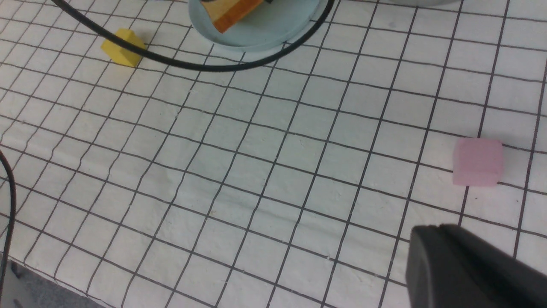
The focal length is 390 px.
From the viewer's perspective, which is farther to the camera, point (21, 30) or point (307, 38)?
point (21, 30)

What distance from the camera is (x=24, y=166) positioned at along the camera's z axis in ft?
1.689

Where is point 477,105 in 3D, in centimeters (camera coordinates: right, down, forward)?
(20.1, -5.8, 40.2)

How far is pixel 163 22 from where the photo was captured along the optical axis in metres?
0.568

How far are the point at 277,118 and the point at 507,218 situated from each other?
25.2cm

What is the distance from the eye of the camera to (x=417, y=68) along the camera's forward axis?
0.436 m

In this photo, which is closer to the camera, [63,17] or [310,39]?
[310,39]

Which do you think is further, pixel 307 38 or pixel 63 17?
pixel 63 17

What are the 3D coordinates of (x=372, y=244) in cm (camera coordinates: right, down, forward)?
(8.6, 7.9, 36.8)

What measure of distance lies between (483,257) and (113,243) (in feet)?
1.381

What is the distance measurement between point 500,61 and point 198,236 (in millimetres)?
373

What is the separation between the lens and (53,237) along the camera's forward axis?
45.7 centimetres

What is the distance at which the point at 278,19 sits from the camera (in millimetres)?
510

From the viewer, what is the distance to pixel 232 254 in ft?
1.301

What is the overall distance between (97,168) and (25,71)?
0.835 ft

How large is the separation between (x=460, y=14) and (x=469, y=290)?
45.0 cm

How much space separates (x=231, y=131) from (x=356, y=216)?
0.177 m

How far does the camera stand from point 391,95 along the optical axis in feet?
1.411

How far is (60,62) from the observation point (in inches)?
23.30

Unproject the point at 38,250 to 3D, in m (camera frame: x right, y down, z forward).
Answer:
(-0.284, 0.104, 0.455)

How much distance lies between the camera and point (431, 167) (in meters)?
0.386
